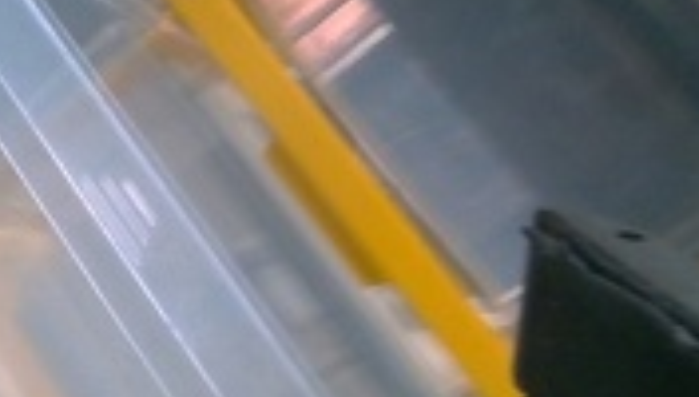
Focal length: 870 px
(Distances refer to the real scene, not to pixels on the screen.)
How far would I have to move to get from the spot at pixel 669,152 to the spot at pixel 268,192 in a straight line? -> 8.8 centimeters.
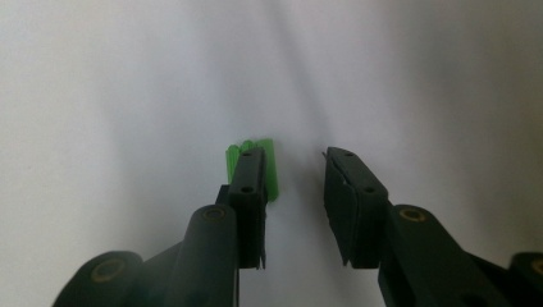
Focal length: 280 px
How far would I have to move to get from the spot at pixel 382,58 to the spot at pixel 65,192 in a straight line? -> 15.0 centimeters.
